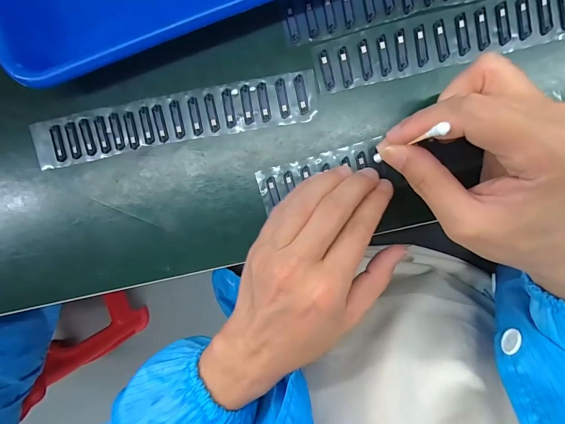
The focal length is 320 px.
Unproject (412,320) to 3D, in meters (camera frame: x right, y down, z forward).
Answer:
(0.111, 0.092, 0.275)

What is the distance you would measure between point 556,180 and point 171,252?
0.798ft

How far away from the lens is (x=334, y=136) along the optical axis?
23.5cm

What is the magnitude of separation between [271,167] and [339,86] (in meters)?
0.076

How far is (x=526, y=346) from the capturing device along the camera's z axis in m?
0.233

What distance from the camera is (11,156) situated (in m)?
0.256

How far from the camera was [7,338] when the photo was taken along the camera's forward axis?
1.900 feet

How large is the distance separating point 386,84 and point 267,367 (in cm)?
21.2

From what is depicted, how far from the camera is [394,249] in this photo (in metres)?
0.225

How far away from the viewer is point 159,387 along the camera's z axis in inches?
9.49

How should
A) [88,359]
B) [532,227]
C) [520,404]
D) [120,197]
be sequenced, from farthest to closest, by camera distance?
1. [88,359]
2. [120,197]
3. [520,404]
4. [532,227]

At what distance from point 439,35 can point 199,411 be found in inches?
12.10

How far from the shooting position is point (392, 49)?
22.6 centimetres

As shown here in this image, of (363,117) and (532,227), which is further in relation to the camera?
(363,117)

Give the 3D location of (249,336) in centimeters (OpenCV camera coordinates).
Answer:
(-2.2, 8.2, 21.2)

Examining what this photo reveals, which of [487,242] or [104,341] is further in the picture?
[104,341]

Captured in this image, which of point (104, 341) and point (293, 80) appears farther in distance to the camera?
point (104, 341)

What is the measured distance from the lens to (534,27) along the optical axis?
21.7 centimetres

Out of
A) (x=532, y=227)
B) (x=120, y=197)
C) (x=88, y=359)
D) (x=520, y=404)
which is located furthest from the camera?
(x=88, y=359)

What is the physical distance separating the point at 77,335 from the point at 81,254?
1.166m

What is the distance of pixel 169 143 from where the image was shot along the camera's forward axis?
24.6 cm

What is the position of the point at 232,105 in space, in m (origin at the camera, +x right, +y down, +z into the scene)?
(-0.037, -0.079, 0.238)

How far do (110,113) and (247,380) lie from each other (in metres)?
0.218
